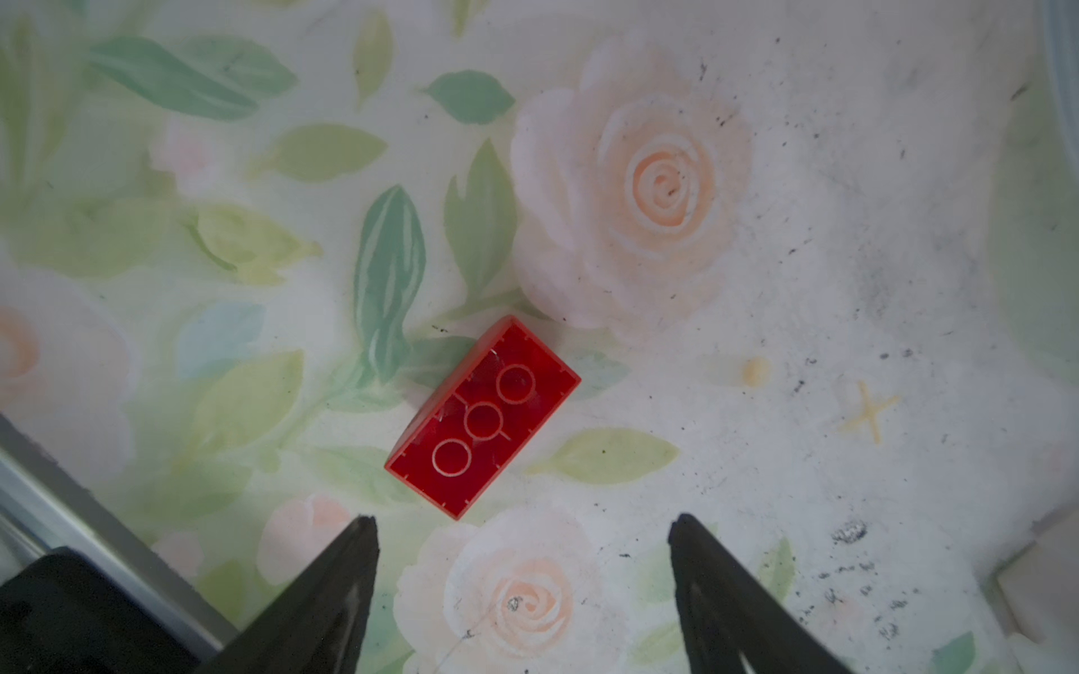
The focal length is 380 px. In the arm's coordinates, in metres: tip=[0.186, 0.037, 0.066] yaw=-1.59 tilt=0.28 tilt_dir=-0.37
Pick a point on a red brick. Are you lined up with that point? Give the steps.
Red brick: pixel (484, 417)
Where the gripper would land: (518, 463)
Error right in the image ~ -0.011 m
Error up in the image ~ 0.016 m
Image right, in the arm's axes = (cos(yaw), sin(yaw)) = (cos(-1.59), sin(-1.59)) = (-0.019, -1.000)
Image up, in the arm's axes = (-sin(yaw), cos(yaw)) = (1.000, -0.019)
Move = error right * image right + error up * image up = -0.011 * (-0.019, -1.000) + 0.016 * (1.000, -0.019) = (0.016, 0.011) m
Target = tip + move = (0.186, 0.037) + (0.016, 0.011) = (0.202, 0.048) m
Distance to move = sqrt(0.016**2 + 0.011**2) = 0.019 m
Lined up (within 0.02 m)? 0.019 < 0.02, so yes
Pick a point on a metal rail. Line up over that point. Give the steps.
Metal rail: pixel (87, 507)
Where the gripper would land: (518, 463)
Error right in the image ~ -0.155 m
Error up in the image ~ -0.018 m
Image right, in the arm's axes = (cos(yaw), sin(yaw)) = (cos(-1.59), sin(-1.59)) = (-0.019, -1.000)
Image up, in the arm's axes = (-sin(yaw), cos(yaw)) = (1.000, -0.019)
Move = error right * image right + error up * image up = -0.155 * (-0.019, -1.000) + (-0.018) * (1.000, -0.019) = (-0.015, 0.155) m
Target = tip + move = (0.186, 0.037) + (-0.015, 0.155) = (0.171, 0.192) m
Distance to move = sqrt((-0.015)**2 + 0.155**2) = 0.156 m
Lined up to begin with (within 0.02 m)? 0.156 >= 0.02, so no
